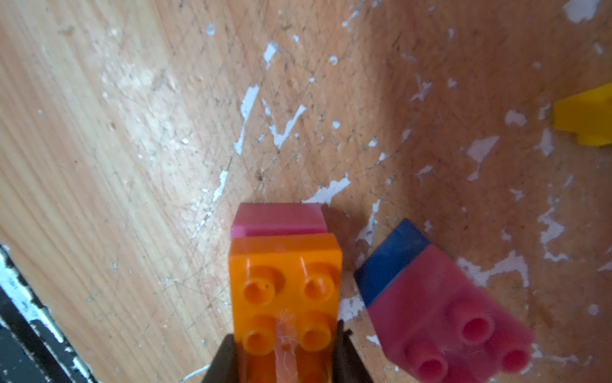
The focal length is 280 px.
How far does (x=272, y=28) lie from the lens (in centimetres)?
9.0

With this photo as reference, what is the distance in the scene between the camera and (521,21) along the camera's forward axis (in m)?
0.096

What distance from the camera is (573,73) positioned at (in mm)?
103

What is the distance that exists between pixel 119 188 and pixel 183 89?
43mm

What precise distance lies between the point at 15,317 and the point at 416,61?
18.9 centimetres

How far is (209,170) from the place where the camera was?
10.1 cm

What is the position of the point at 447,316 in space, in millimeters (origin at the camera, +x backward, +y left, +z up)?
(-79, -38, -31)

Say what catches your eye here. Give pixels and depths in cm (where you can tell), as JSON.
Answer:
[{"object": "long orange brick", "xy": [284, 287], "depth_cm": 8.0}, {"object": "pink brick", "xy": [277, 220]}]

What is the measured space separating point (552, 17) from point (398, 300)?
3.91 inches

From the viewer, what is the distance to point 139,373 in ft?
0.411

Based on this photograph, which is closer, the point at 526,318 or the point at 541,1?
the point at 541,1

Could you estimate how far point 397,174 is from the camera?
0.108 metres

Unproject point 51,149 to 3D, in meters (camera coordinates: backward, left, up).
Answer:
(-0.094, 0.091, 0.014)

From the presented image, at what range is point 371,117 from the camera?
10.1 centimetres

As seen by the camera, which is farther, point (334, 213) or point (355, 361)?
point (334, 213)

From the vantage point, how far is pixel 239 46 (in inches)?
3.55

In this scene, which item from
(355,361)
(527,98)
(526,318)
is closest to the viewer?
(355,361)

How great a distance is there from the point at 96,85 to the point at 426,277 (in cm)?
12.1
